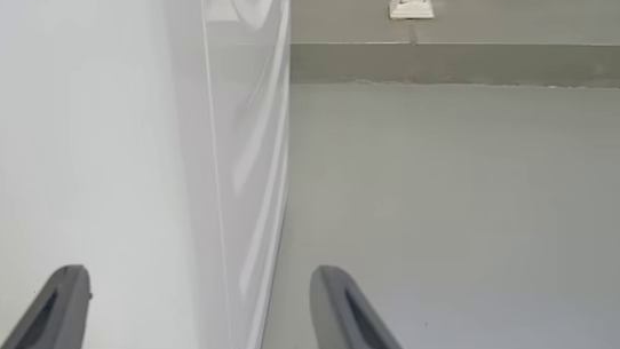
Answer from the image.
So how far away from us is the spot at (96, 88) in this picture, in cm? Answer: 18.6
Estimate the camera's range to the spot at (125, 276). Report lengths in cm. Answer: 24.5
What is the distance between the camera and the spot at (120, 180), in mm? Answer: 211
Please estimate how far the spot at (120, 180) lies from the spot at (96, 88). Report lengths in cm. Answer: 4.1
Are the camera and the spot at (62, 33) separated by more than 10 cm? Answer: yes
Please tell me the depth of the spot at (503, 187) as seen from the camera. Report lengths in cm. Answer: 76.1
